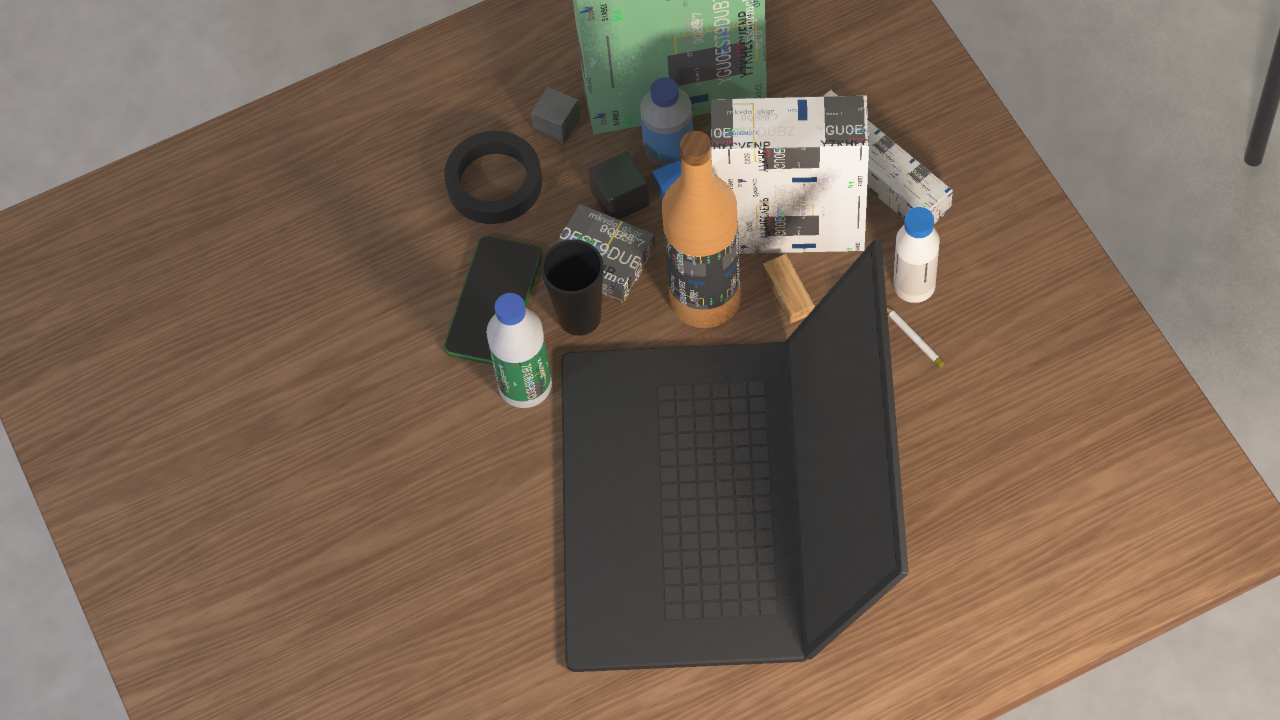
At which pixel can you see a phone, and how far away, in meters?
(482, 289), 2.828 meters

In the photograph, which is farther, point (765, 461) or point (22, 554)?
point (22, 554)

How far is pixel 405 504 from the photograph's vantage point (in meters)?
2.721

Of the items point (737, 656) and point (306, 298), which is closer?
point (737, 656)

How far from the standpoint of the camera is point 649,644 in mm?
2621

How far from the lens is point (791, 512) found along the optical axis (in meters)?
2.681

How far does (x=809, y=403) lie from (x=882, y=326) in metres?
0.170

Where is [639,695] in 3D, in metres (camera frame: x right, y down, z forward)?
(0.000, 0.332, 2.609)

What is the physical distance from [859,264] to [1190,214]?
56.66 inches

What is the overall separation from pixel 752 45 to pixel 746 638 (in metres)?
0.650

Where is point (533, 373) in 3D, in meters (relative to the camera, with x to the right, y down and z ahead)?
(-0.109, 0.014, 2.709)

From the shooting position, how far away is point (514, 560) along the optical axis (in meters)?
2.685

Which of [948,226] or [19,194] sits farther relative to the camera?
[19,194]

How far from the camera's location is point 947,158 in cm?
288.5

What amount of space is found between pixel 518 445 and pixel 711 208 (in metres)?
0.336

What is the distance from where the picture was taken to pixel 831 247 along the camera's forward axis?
2.828 meters

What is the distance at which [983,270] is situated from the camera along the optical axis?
2.816 m

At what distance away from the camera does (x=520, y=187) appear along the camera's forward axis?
2868 millimetres

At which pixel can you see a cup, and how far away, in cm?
(574,284), 279.8 cm
